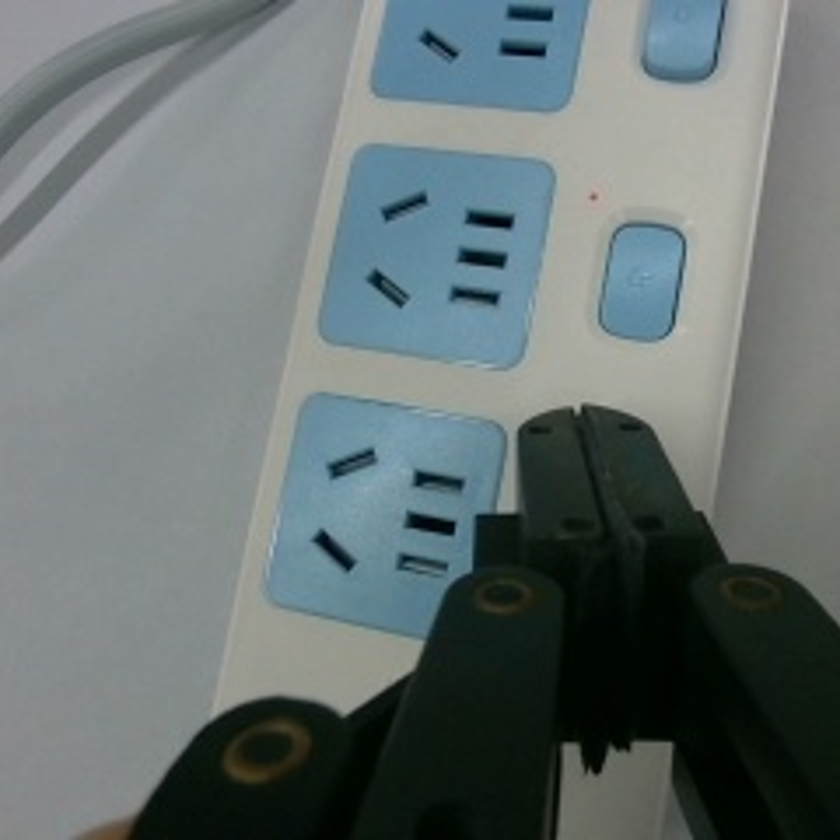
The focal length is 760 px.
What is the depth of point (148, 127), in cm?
16.8
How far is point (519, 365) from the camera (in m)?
0.12
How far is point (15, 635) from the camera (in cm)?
15.6
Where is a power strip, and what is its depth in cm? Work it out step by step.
Pixel: (526, 278)
Opposite edges: (299, 315), (726, 395)
Span in pixels = √((726 − 299)² + (395 − 315)²) = 434 px
Physical span ≈ 6.8 cm
Distance = focal length × physical span ÷ span in pixels = 760 × 6.8 ÷ 434 = 11.9 cm
